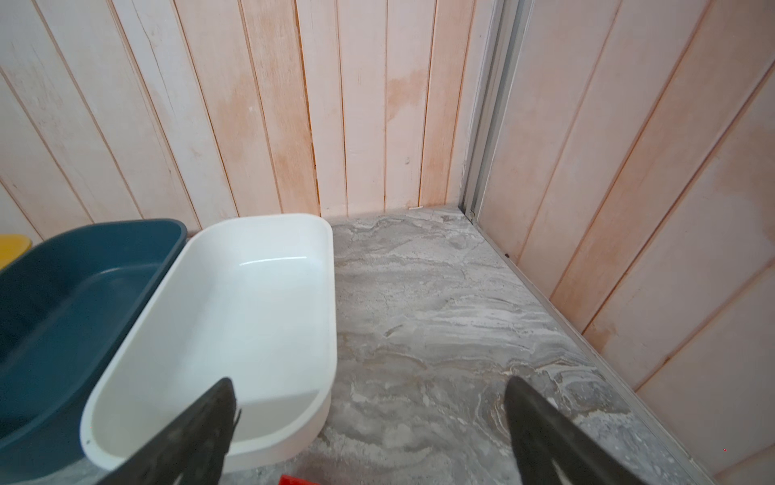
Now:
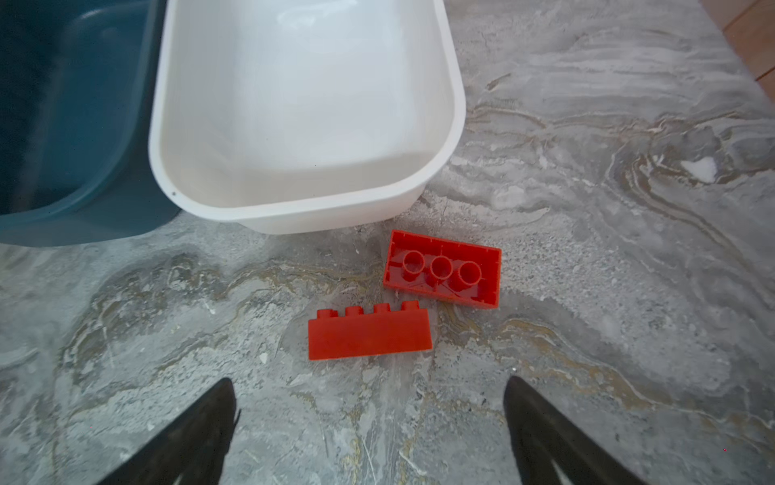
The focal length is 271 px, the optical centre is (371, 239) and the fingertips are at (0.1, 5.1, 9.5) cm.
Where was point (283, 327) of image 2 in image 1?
out of view
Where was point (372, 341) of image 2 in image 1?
out of view
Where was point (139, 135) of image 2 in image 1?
[90, 381]
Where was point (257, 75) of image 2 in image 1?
[216, 319]
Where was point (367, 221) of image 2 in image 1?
[268, 462]
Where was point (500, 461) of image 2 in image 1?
out of view
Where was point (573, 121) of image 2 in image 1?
[447, 364]
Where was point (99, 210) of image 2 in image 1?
[23, 450]
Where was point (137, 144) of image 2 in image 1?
[85, 389]
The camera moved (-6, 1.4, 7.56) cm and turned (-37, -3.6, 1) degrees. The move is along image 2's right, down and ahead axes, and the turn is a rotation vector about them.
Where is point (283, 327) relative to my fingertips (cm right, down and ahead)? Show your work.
Same point in image 1: out of view, so can't triangulate
Depth by eye ≈ 18.2 cm
Right of the camera ≈ -5.9 cm
Down from the camera ≈ 5.5 cm
Offset = (right, down, depth) - fingertips = (-5.9, 5.5, 18.2) - (0.1, 5.1, 9.5) = (-6.0, 0.4, 8.7) cm
Between the fingers? no
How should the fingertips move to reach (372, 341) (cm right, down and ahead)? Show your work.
Same point in image 1: out of view, so can't triangulate
Depth by eye ≈ 14.6 cm
Right of the camera ≈ 0.0 cm
Down from the camera ≈ 5.1 cm
Offset = (right, down, depth) - fingertips = (0.0, 5.1, 14.6) - (0.1, 5.1, 9.5) = (-0.1, 0.0, 5.1) cm
Between the fingers? no
